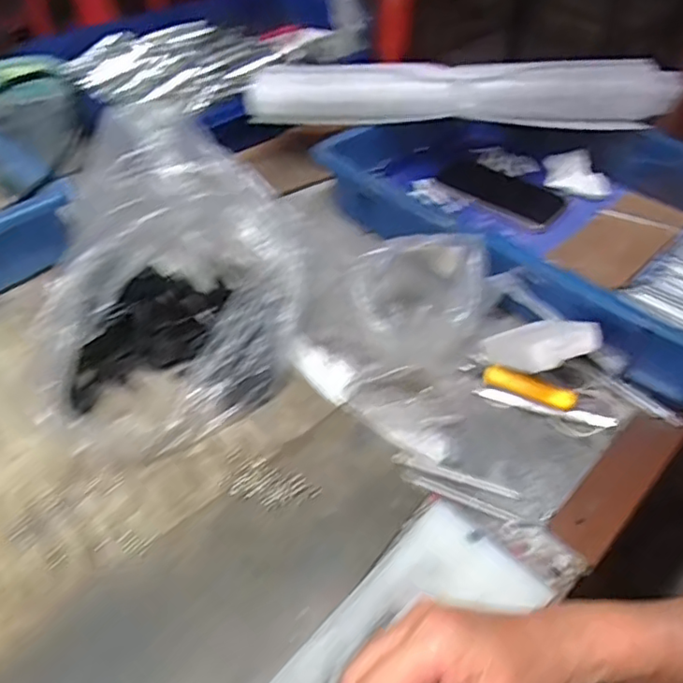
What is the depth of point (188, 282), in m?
0.41
